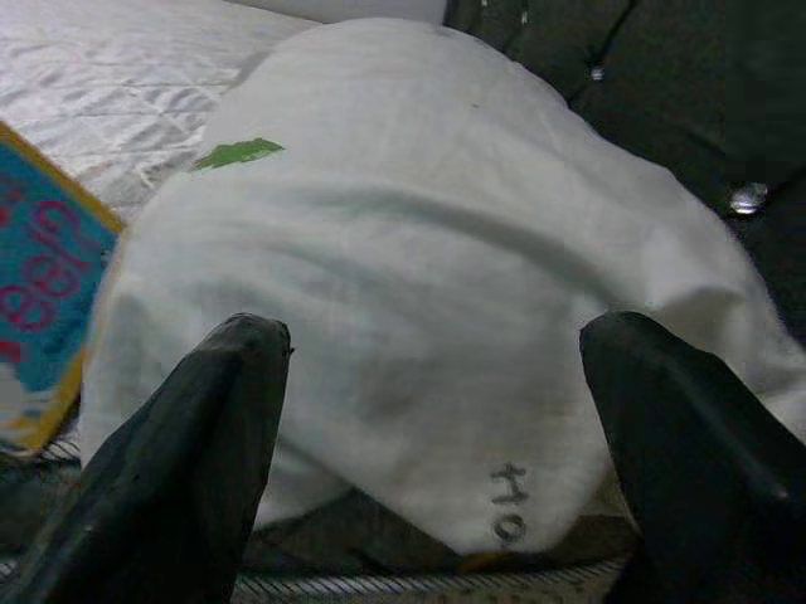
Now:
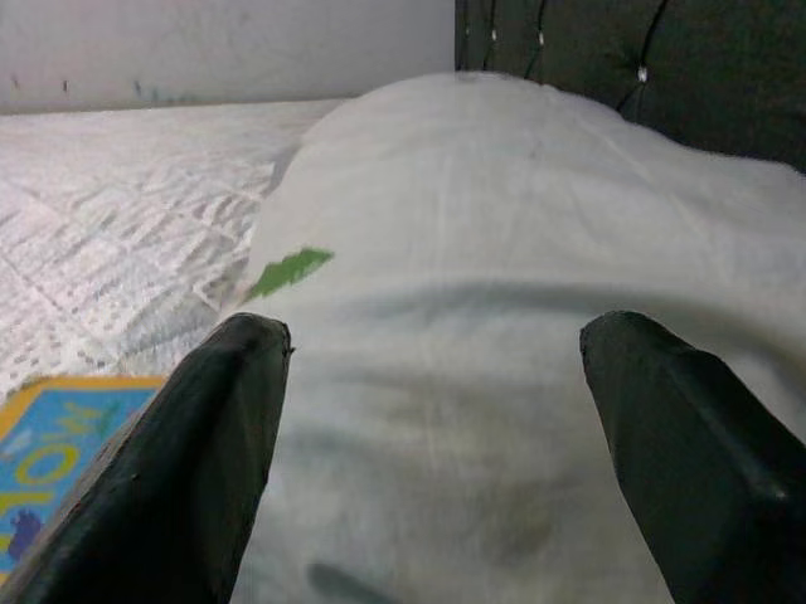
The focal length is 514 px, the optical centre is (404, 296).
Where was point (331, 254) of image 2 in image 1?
[281, 147]
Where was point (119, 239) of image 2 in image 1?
[61, 101]
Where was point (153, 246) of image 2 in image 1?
[98, 116]
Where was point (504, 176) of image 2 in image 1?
[446, 119]
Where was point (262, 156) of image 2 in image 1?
[228, 59]
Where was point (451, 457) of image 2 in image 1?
[347, 327]
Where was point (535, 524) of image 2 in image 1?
[401, 391]
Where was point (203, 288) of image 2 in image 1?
[145, 170]
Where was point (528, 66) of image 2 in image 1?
[507, 40]
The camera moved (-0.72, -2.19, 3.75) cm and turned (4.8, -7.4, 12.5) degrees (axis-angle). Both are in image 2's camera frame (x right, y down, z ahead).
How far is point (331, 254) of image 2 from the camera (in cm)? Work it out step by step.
In image 1: (281, 147)
Lens distortion: small
Without the rotation = (281, 147) rotated by (-4.8, 7.4, -12.5) degrees = (327, 217)
Parallax in y = 217 - 254 = -37 px
Pixels from centre = 217 - 296 = -79 px
Depth = (focal length * move down - pixels from centre * move ahead) / parallax = (514 * (-2.19) - (-79) * 3.75) / (-37) = (-1125.66 - (-296.25)) / (-37) = -829.41 / (-37) = 22.4 cm
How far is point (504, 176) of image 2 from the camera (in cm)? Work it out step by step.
In image 1: (446, 119)
Lens distortion: small
Without the rotation = (446, 119) rotated by (-4.8, 7.4, -12.5) degrees = (477, 152)
Parallax in x = 477 - 504 = -27 px
Pixels from centre = 477 - 404 = 73 px
Depth = (focal length * move right - pixels from centre * move ahead) / parallax = (514 * (-0.72) - 73 * 3.75) / (-27) = (-370.08 - 273.75) / (-27) = -643.83 / (-27) = 23.8 cm
